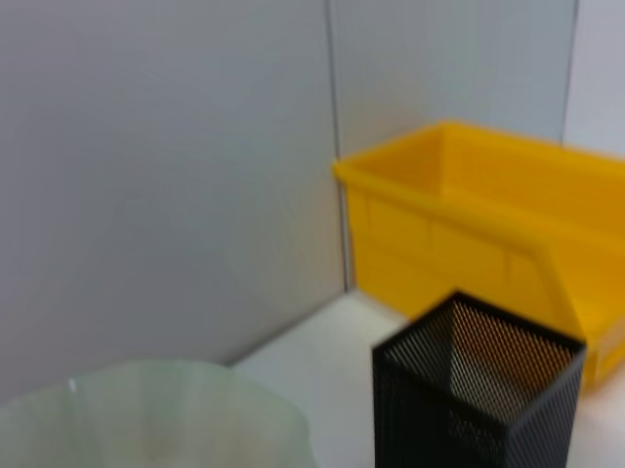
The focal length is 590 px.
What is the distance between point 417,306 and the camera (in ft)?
1.53

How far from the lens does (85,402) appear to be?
35.2 centimetres

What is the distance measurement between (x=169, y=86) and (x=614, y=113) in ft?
1.84

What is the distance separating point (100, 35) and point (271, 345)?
257 mm

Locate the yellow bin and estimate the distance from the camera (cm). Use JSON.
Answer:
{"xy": [469, 215], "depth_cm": 38.0}

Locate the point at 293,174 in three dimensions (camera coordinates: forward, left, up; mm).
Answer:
(437, 9, 47)

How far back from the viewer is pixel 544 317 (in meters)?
0.37

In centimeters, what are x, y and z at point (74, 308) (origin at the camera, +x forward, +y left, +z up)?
(35.0, 13.5, -4.2)

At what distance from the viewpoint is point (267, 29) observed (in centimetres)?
38.4

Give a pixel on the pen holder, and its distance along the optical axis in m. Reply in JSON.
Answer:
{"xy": [479, 391], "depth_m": 0.334}

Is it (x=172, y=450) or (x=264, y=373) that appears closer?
(x=172, y=450)

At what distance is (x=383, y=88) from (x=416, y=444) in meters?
0.29

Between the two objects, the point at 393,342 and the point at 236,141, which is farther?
the point at 236,141

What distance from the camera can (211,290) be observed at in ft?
1.37

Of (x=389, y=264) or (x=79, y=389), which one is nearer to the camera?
(x=79, y=389)

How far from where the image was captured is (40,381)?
0.35 metres

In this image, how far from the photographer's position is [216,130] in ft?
1.25

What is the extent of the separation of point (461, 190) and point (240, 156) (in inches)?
9.15

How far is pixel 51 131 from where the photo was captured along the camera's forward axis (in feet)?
1.02
